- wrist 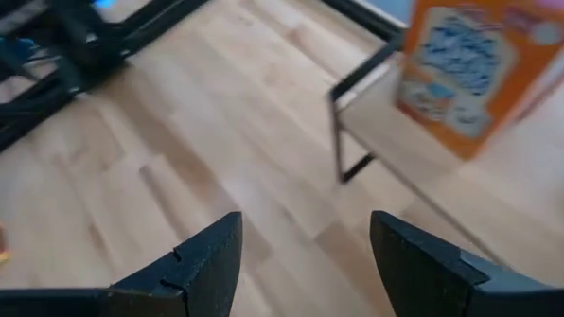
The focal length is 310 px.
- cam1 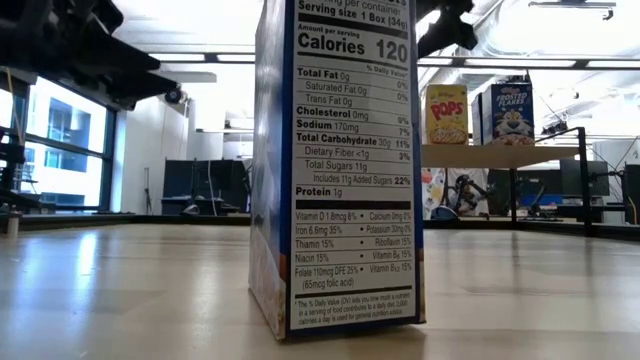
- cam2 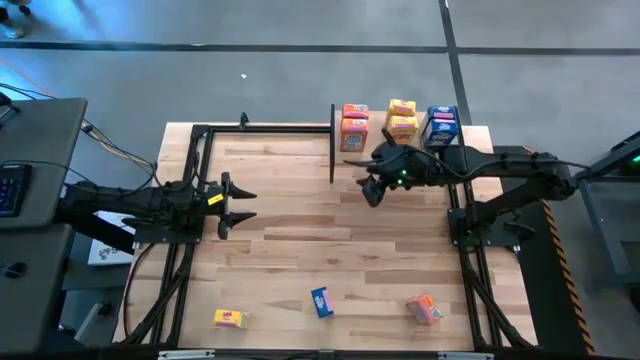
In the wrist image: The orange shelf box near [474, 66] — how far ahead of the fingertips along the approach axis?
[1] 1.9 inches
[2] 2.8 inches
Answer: 2
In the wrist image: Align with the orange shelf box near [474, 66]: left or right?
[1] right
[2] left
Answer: 1
